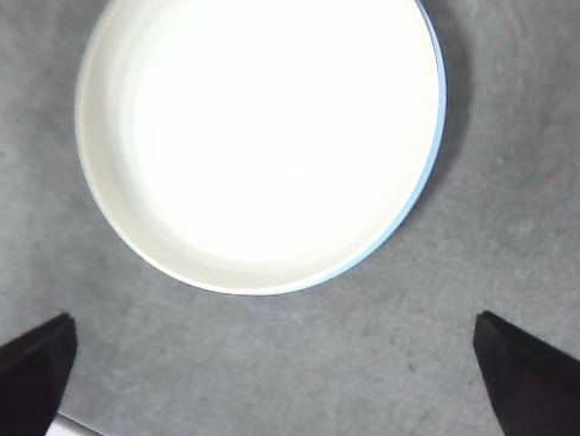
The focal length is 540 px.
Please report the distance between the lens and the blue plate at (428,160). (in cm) Close to 26.3 cm.
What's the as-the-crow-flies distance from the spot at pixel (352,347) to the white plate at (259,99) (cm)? The distance is about 15.1 cm.
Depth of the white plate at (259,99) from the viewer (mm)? It's about 315 mm away.
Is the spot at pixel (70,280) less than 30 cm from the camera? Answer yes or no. No
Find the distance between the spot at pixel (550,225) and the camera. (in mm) Its depth is about 267 mm.
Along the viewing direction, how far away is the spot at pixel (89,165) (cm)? Maybe 33.1 cm.
